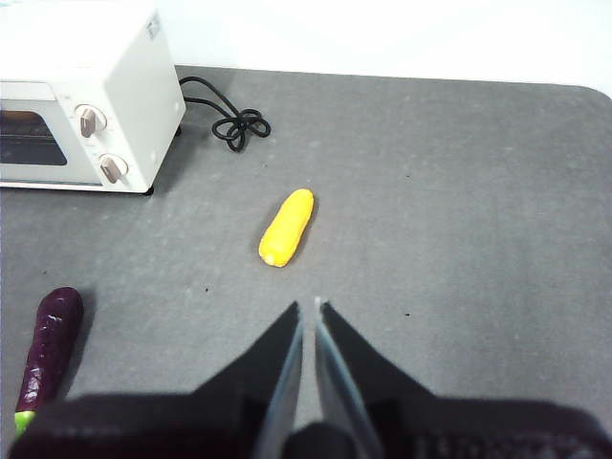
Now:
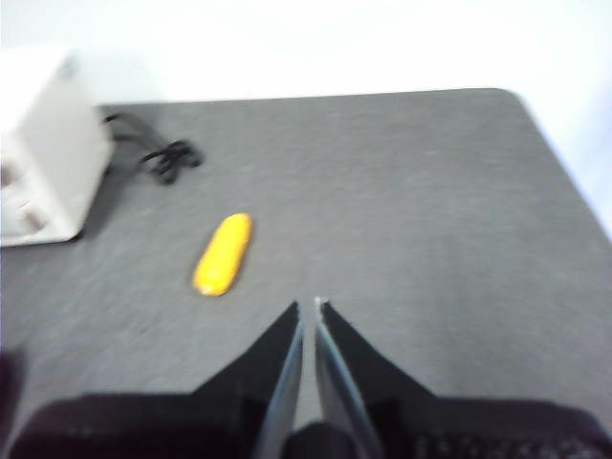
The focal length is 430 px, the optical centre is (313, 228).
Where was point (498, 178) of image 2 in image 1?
[579, 184]
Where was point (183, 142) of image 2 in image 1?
[254, 110]
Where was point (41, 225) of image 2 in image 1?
[119, 176]
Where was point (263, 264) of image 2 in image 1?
[325, 242]
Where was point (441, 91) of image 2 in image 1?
[524, 85]
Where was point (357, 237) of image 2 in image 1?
[422, 228]
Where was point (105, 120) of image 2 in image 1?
[181, 82]
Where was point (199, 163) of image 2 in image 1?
[268, 133]
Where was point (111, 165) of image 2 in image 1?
[184, 126]
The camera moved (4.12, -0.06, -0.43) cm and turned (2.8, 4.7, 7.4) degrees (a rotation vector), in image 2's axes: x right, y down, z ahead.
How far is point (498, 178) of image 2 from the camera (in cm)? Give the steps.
Match in image 1: (579, 184)
Lens distortion: small
Corrected for the turn = (579, 184) rotated by (-2.8, -4.7, -7.4) degrees = (525, 177)
Shift in x = 525 − 498 = 27 px
Pixels from centre = 525 − 313 = 212 px
Depth = (focal length × move right − pixels from centre × move ahead) / shift = (430 × 4.12 − 212 × (-0.43)) / 27 = (1771.6 − (-91.16)) / 27 = 1862.76 / 27 = 69.0 cm
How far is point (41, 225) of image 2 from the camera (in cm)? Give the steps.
Match in image 1: (119, 176)
Lens distortion: small
Corrected for the turn = (119, 176) rotated by (-2.8, -4.7, -7.4) degrees = (72, 224)
Shift in x = 72 − 41 = 31 px
Pixels from centre = 72 − 313 = -241 px
Depth = (focal length × move right − pixels from centre × move ahead) / shift = (430 × 4.12 − (-241) × (-0.43)) / 31 = (1771.6 − 103.63) / 31 = 1667.97 / 31 = 53.8 cm
